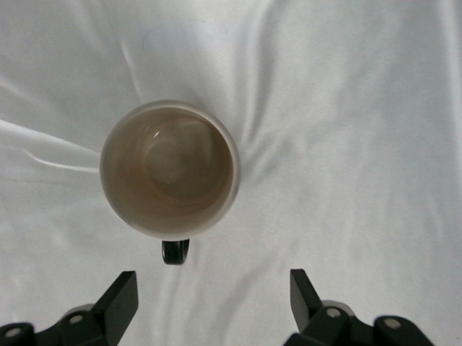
the mug at (x=170, y=169) lateral displacement from the gripper axis	Left 48 millimeters.
the mug at (x=170, y=169) forward distance from tips along the tool axis	111 millimeters.
Image vertical correction to aim the jaws at the mug at (x=170, y=169)	Up.
